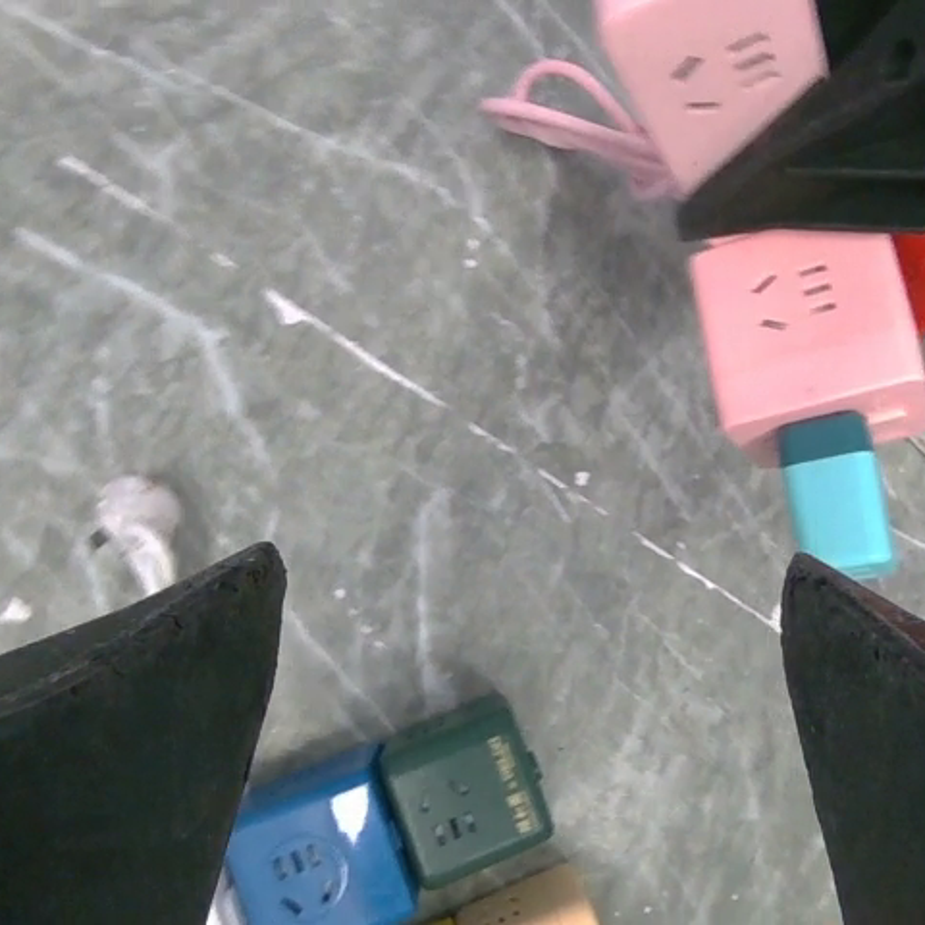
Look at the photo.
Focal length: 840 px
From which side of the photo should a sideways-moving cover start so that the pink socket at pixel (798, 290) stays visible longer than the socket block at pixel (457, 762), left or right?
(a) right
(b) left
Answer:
(b)
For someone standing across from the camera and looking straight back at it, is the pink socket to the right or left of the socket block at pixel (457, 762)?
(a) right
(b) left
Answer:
(b)
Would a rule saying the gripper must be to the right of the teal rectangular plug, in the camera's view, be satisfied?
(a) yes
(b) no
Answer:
(b)
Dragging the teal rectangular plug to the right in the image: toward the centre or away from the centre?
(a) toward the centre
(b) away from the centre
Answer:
(b)
